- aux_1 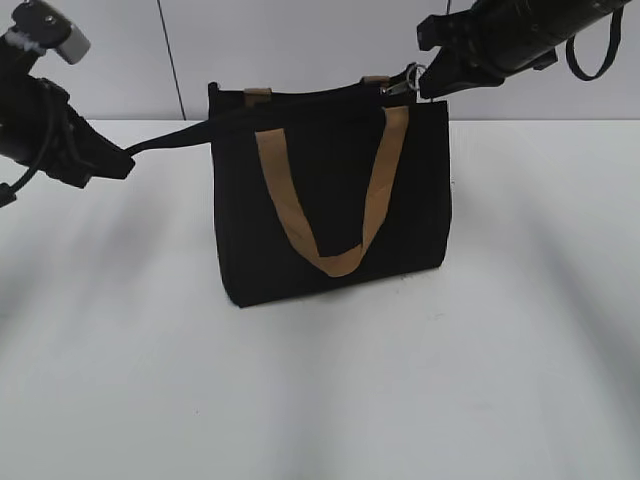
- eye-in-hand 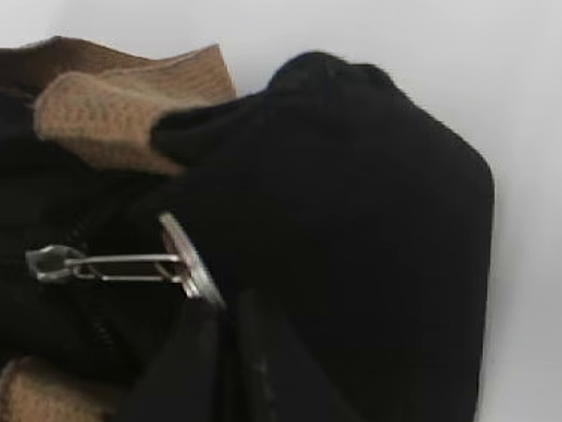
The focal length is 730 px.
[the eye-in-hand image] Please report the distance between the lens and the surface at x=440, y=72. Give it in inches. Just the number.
12.2
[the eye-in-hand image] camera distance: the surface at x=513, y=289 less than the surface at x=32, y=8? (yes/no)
yes
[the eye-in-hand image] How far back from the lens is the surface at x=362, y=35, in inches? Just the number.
12.6
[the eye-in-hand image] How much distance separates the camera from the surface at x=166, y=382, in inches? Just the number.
3.5
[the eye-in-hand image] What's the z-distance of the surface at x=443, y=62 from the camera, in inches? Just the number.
12.2
